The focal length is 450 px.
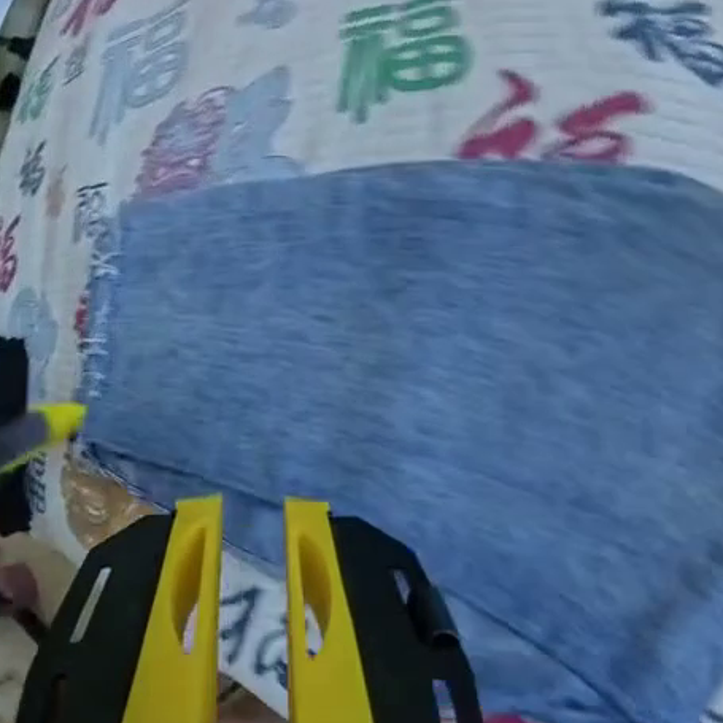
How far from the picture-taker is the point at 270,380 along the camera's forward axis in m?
0.241

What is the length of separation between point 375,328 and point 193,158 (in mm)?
212

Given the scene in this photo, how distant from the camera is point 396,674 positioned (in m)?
0.062

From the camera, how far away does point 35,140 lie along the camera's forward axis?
1.471 feet

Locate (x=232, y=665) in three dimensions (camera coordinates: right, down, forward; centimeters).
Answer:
(-9.1, 22.3, 26.9)

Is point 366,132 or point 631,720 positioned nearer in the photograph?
point 631,720

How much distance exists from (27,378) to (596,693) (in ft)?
1.929

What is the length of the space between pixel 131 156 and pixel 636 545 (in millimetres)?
444

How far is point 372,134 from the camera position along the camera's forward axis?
0.259 meters

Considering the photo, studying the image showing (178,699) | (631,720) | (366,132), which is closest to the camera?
(178,699)

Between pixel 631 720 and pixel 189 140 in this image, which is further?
pixel 189 140

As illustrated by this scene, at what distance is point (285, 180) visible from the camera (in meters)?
0.262

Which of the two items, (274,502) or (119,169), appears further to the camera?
(119,169)

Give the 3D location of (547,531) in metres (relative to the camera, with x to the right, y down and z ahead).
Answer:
(0.084, 0.067, 0.180)

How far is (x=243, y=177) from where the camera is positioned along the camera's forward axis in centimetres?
29.6

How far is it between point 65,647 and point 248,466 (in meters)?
0.187

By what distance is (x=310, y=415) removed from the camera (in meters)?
0.230

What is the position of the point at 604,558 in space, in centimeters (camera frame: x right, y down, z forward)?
(10.8, 7.4, 16.8)

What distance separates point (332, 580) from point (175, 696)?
3.9 centimetres

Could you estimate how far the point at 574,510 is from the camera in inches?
6.98

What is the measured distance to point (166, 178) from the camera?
1.087ft

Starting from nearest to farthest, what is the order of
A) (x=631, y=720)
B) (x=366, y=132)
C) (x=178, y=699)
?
(x=178, y=699)
(x=631, y=720)
(x=366, y=132)

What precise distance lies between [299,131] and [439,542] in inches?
10.09
